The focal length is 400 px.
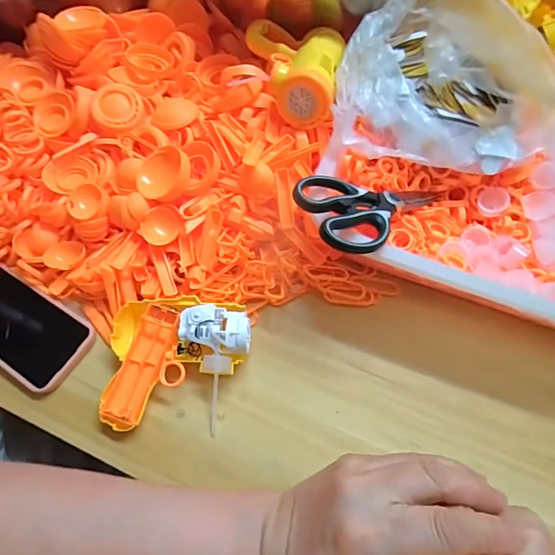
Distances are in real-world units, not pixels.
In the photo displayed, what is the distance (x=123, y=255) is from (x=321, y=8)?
0.370 m

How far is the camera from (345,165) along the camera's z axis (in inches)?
16.17

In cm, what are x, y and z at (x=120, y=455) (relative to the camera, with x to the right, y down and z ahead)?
(-14.4, 16.2, 36.2)

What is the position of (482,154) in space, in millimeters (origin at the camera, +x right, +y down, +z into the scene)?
(205, -123, 397)

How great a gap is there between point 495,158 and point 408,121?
96 millimetres

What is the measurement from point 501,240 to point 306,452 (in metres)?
0.284

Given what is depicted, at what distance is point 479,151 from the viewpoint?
0.397 meters

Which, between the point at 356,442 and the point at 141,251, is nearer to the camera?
the point at 356,442

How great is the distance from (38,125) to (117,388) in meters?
0.318

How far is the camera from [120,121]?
444 millimetres

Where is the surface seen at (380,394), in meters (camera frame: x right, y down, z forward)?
(0.100, 0.114, 0.384)

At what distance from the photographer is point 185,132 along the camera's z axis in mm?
445

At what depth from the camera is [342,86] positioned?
38.7 centimetres

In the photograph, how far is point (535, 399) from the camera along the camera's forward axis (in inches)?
14.96

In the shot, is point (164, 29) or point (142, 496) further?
point (164, 29)

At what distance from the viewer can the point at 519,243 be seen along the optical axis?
0.401 metres

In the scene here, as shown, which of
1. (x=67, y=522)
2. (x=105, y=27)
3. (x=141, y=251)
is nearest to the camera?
(x=67, y=522)

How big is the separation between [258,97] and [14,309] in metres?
0.460

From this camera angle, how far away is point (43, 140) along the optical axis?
1.468 ft

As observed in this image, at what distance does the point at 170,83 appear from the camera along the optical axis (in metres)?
0.503

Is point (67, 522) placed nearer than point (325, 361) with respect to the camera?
Yes

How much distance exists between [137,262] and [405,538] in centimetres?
33.0

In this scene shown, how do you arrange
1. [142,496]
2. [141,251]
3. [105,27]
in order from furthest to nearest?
[105,27] → [141,251] → [142,496]
